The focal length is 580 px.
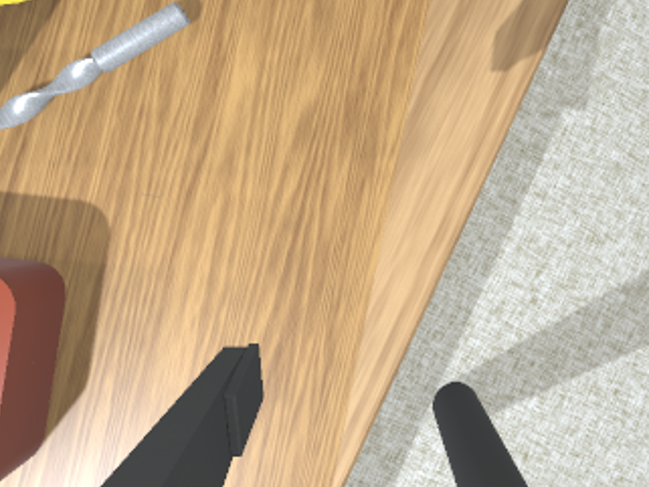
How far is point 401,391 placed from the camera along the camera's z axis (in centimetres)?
116.4

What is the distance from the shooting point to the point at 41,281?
27.2cm

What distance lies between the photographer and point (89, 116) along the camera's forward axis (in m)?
0.282

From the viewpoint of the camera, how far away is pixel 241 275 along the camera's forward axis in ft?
0.928
